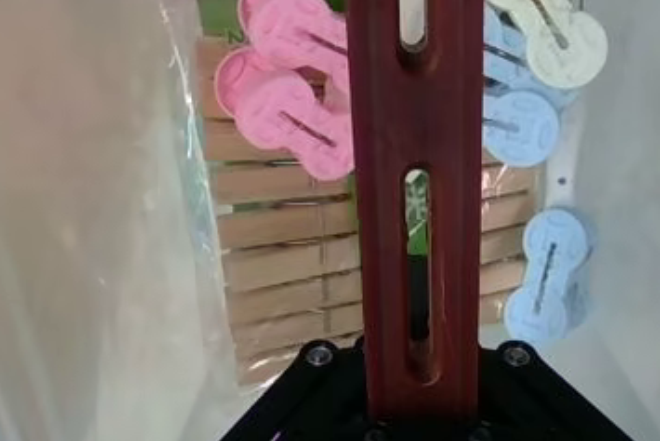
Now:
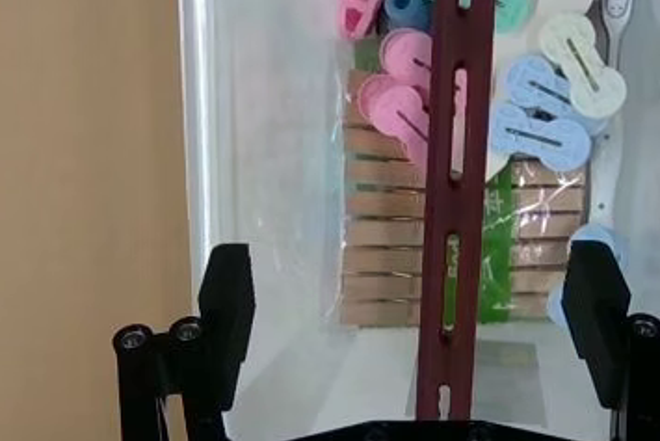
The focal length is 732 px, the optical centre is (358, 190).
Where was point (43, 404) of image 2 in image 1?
out of view
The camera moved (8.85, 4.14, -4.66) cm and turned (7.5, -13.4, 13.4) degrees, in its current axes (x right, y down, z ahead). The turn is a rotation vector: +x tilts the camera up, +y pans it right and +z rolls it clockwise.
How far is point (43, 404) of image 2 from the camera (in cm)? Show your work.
Match in image 1: out of view, so can't triangulate
Depth by eye ≈ 53.2 cm
